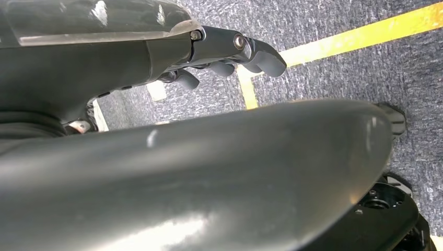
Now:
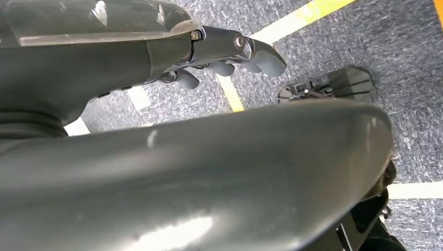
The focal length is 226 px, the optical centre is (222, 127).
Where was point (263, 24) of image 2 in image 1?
[299, 41]
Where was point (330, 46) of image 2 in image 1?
[367, 79]
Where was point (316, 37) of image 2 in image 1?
[353, 66]
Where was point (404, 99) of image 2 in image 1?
[436, 148]
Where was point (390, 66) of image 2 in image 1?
[429, 112]
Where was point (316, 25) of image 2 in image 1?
[356, 54]
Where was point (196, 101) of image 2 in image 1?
[213, 104]
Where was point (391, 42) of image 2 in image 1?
[435, 87]
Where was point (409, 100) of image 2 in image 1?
[442, 150]
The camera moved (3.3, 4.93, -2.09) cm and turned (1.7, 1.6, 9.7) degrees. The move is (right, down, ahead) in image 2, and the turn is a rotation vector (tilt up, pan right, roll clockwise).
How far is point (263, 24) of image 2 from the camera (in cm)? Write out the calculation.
Match in image 1: (299, 41)
Lens distortion: small
Corrected for the turn = (299, 41) rotated by (-1.7, -1.6, -9.7) degrees = (277, 38)
Shift in x = 277 − 263 = 14 px
Pixels from centre = 277 − 222 = 55 px
Depth = (focal length × move right − pixels from centre × move ahead) / shift = (226 × 3.3 − 55 × (-2.09)) / 14 = (745.8 − (-114.95)) / 14 = 860.75 / 14 = 61.5 cm
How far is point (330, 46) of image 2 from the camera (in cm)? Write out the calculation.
Match in image 1: (367, 79)
Lens distortion: small
Corrected for the turn = (367, 79) rotated by (-1.7, -1.6, -9.7) degrees = (348, 64)
Shift in x = 348 − 330 = 18 px
Pixels from centre = 348 − 222 = 126 px
Depth = (focal length × move right − pixels from centre × move ahead) / shift = (226 × 3.3 − 126 × (-2.09)) / 18 = (745.8 − (-263.34)) / 18 = 1009.14 / 18 = 56.1 cm
